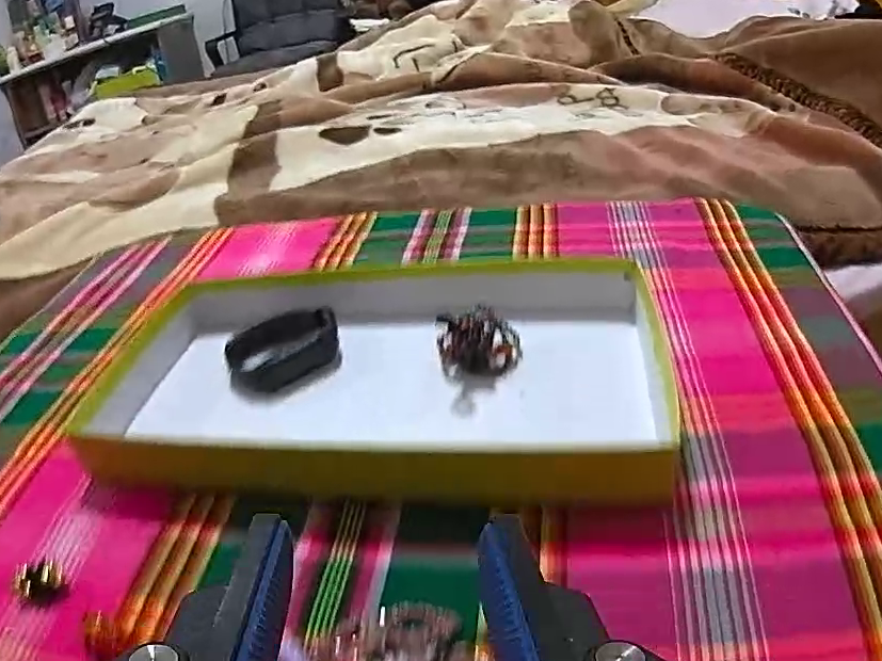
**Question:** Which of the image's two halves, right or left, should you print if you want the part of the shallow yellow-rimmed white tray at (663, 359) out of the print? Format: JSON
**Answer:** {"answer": "left"}

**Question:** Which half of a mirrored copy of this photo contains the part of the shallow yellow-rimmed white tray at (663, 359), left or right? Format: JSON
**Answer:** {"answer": "left"}

